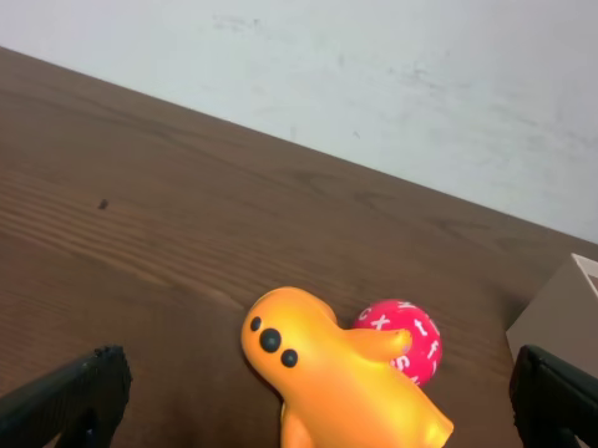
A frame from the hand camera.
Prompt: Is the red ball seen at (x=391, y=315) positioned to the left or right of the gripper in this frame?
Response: right

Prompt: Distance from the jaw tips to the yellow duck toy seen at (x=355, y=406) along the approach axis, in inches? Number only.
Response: 3.2

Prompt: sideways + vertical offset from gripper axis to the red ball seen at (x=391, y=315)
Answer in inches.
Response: right by 2.1 and down by 4.1

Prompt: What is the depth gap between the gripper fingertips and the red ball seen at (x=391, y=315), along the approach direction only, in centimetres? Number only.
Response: 15.0

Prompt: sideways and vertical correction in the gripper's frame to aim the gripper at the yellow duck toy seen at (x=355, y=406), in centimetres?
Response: right by 2.3 and down by 11.0

